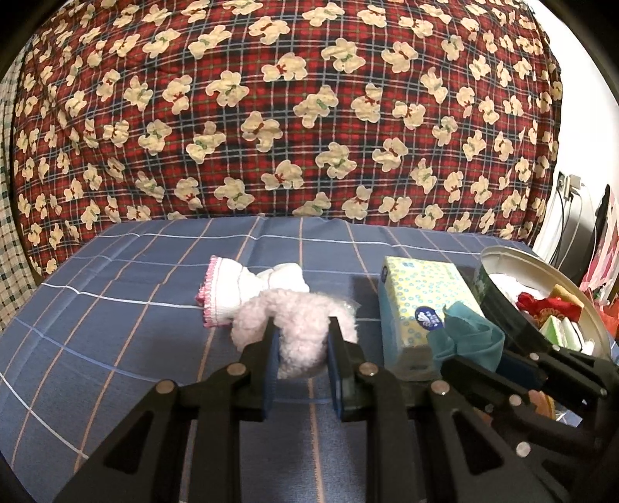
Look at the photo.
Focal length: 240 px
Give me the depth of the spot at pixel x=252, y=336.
around 4.6 in
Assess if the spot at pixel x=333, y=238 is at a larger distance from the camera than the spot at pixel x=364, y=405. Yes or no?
yes
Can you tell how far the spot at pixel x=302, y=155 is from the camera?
around 15.4 in
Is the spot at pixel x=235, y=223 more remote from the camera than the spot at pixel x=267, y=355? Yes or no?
yes
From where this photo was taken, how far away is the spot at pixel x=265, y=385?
around 2.9 in
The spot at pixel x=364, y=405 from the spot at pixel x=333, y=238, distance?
around 13.7 in
